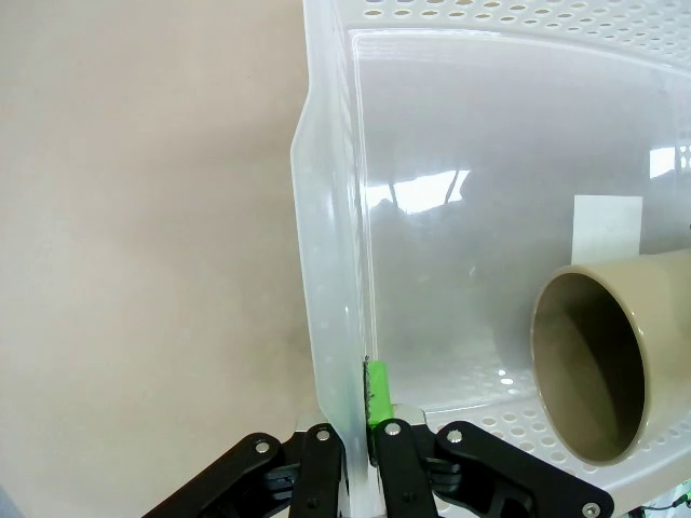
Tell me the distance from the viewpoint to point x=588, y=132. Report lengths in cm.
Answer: Its depth is about 16 centimeters.
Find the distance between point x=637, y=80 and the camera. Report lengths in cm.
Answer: About 15 centimeters.
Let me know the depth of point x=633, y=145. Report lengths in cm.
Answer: It's about 16 centimeters away.
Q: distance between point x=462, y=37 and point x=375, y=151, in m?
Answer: I get 0.07 meters.
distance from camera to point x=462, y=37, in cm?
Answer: 15 centimeters.
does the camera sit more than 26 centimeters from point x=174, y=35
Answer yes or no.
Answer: no
